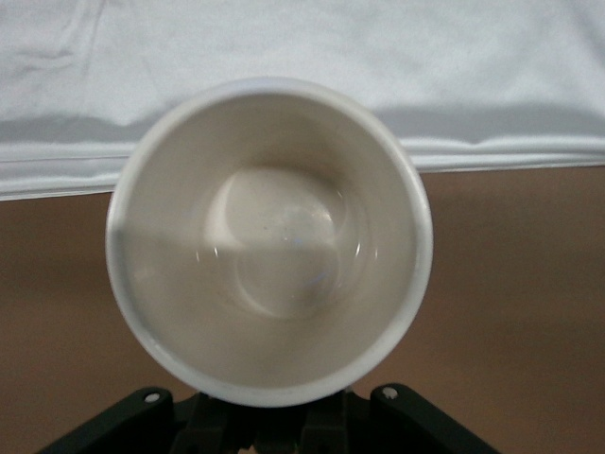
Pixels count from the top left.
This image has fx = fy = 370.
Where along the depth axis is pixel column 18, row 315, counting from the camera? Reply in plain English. That's 34.1 cm.
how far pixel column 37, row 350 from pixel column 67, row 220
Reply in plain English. 12.7 cm or so.
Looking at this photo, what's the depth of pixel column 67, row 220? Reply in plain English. It's about 33.0 cm away.
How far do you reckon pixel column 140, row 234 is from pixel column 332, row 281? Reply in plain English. Around 9.0 cm.
